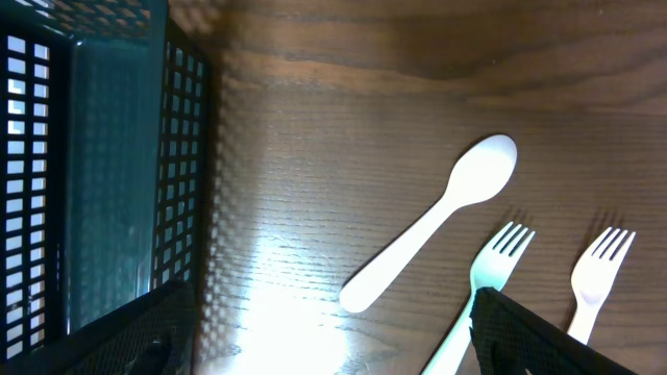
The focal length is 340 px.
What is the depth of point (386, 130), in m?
0.23
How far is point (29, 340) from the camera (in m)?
0.23
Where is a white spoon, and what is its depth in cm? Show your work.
Pixel: (483, 170)
Endpoints: (345, 308), (513, 141)
Size in pixels = sqrt((513 - 345)^2 + (308 - 141)^2) = 237 px
Physical size ≈ 16.2 cm
Distance = focal length * physical size / size in pixels = 340 * 16.2 / 237 = 23.2 cm
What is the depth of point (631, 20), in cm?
20.9
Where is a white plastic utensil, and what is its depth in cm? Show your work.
Pixel: (598, 265)
Endpoints: (572, 272), (610, 289)
Size in pixels = sqrt((610 - 572)^2 + (289 - 272)^2) = 42 px
Physical size ≈ 2.7 cm
Distance = focal length * physical size / size in pixels = 340 * 2.7 / 42 = 21.9 cm
